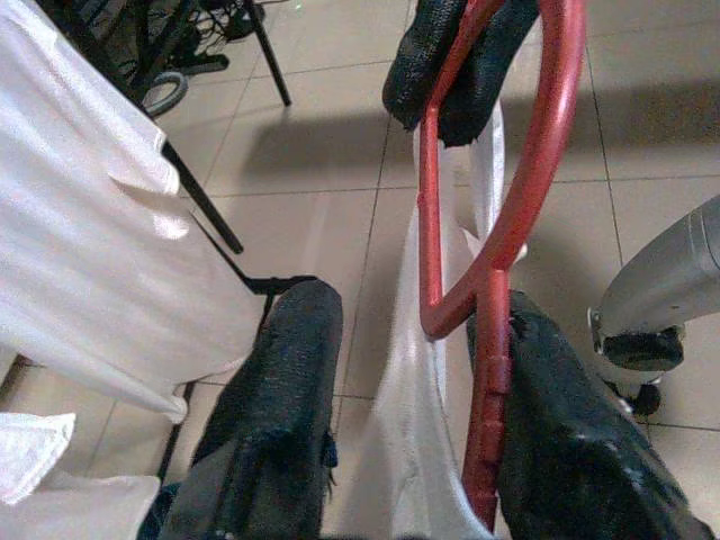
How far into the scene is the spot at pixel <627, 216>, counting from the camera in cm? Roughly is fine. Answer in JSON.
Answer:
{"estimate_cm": 98}
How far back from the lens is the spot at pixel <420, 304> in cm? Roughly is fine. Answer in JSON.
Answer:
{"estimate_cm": 11}
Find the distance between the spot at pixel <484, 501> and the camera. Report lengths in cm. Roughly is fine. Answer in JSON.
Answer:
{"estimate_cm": 7}
